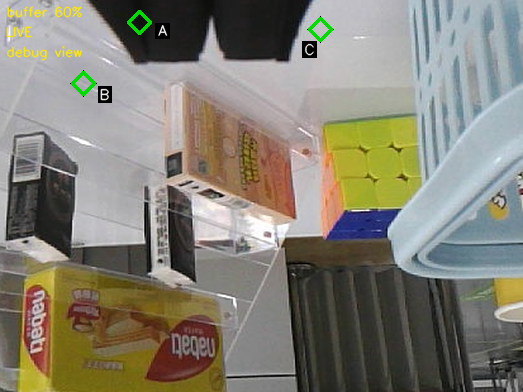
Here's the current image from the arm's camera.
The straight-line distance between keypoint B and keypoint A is 0.419 metres.
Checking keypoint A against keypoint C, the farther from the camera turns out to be keypoint C.
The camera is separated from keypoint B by 0.492 metres.
